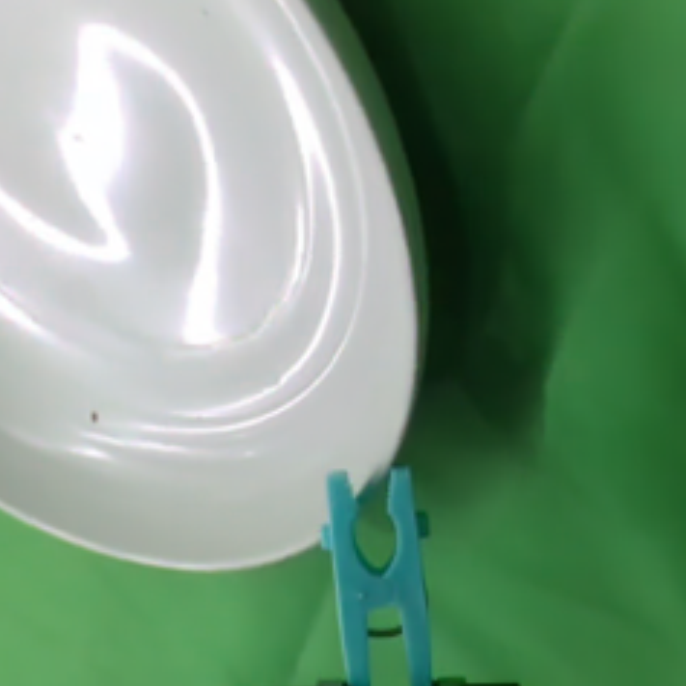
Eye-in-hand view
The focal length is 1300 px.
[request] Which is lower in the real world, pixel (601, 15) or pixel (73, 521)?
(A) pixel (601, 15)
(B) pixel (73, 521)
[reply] A
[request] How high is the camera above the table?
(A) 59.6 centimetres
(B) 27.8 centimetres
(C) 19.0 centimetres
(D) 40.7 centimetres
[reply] C
